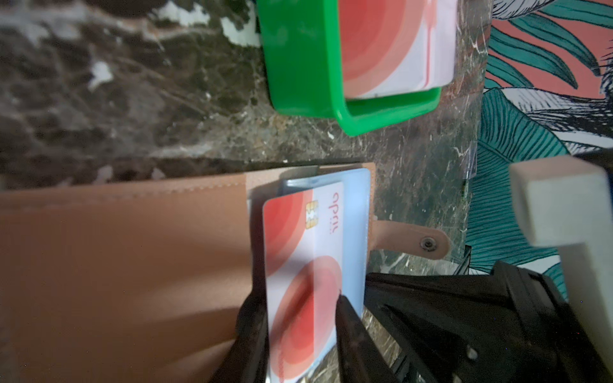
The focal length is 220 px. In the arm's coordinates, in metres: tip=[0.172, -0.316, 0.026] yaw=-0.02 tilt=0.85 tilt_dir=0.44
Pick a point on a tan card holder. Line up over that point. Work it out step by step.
Tan card holder: pixel (132, 265)
Spot straight below the gripper: (296, 304)
Offset right in the picture ≈ -0.055 m
Offset up in the picture ≈ 0.034 m
Picture right, in the arm's axes = (cos(yaw), sin(yaw)) = (cos(-0.02), sin(-0.02)) = (1.000, -0.020)
Picture up, in the arm's axes = (-sin(yaw), cos(yaw)) = (0.020, 1.000)
Move = offset right × picture right + offset up × picture up = -0.055 × (1.000, -0.020) + 0.034 × (0.020, 1.000) = (-0.054, 0.035) m
Goal = tip + move = (0.172, -0.316) + (-0.054, 0.035) = (0.118, -0.281) m
Length of the move = √((-0.054)² + 0.035²) = 0.064 m
Lined up to begin with (within 0.02 m)? 0.064 ≥ 0.02, so no
